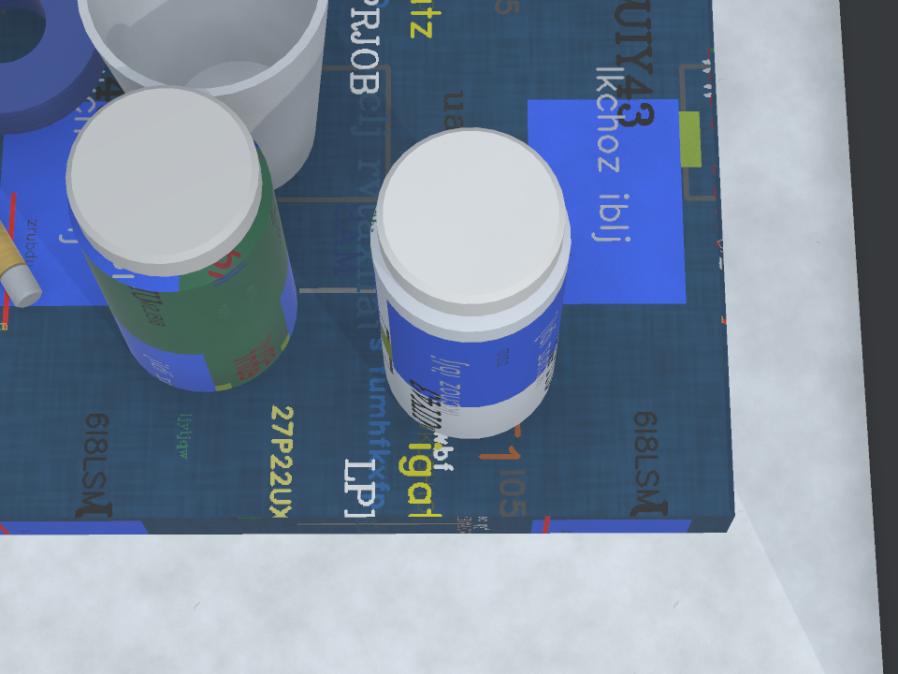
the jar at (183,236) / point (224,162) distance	1 inch
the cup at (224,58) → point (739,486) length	38 inches
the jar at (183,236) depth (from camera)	25 inches
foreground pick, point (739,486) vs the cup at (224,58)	The cup at (224,58)
